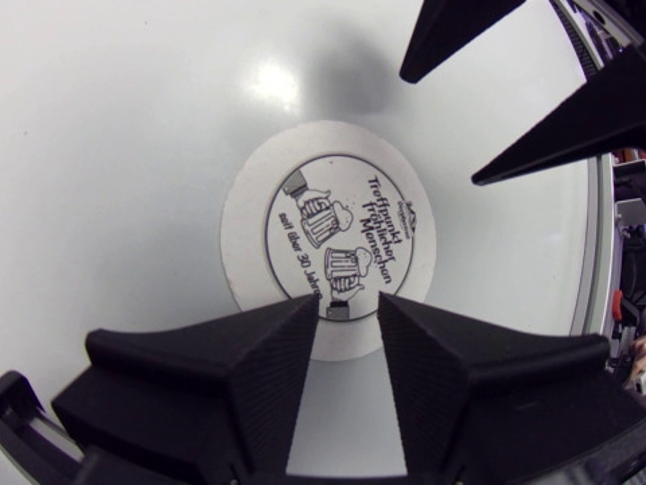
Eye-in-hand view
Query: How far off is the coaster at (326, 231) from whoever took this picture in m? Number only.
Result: 0.124
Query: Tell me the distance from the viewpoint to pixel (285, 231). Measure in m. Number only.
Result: 0.117
